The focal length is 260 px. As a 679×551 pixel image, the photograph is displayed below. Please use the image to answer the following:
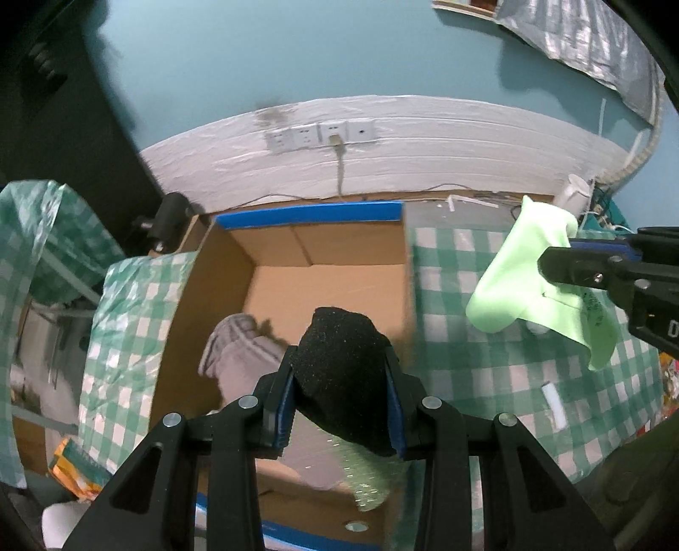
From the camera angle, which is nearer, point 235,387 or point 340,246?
point 235,387

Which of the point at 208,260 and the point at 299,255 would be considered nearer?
the point at 208,260

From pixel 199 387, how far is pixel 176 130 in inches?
31.88

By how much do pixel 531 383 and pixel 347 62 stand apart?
0.781 meters

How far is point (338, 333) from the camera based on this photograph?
0.107 metres

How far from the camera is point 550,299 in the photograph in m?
0.107

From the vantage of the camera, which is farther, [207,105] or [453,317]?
[207,105]

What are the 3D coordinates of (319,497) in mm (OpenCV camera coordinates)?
(-19, 222, 206)

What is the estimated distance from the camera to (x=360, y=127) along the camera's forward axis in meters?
0.674

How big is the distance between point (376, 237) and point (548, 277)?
7.94 inches

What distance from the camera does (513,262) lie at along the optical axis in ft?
0.372

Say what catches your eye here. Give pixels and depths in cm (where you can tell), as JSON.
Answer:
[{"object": "black sponge", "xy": [344, 372], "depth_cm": 9.7}, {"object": "small white tube", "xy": [554, 402]}, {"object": "open cardboard box", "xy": [327, 254], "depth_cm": 32.4}, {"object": "green-and-white checked tablecloth", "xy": [509, 381], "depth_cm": 25.4}, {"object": "grey striped cloth", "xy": [237, 352], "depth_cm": 24.5}, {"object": "green cloth", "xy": [522, 275], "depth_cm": 11.3}]

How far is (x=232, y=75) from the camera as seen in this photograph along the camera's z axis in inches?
19.53

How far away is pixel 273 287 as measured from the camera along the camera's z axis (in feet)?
1.143

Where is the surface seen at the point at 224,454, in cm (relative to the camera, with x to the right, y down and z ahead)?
(-3.0, 4.4, 5.3)

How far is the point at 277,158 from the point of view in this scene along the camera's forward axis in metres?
0.767

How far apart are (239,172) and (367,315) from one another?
75.5cm

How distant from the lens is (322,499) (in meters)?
0.204
